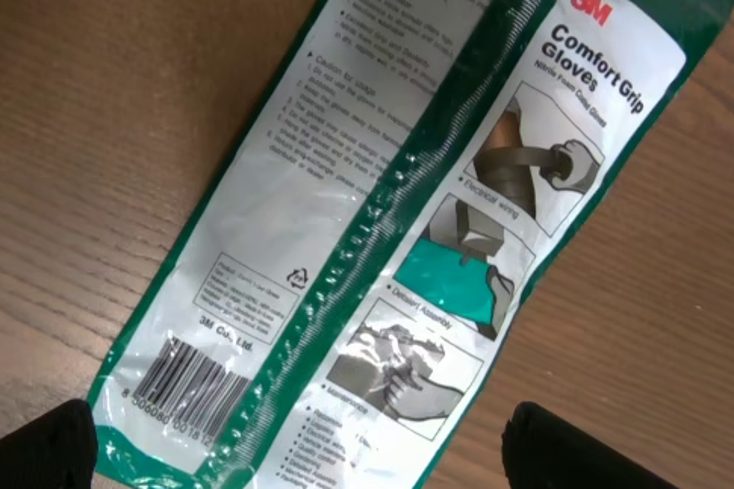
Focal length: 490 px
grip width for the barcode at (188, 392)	3.5 cm.
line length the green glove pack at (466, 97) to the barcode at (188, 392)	15.3 cm.
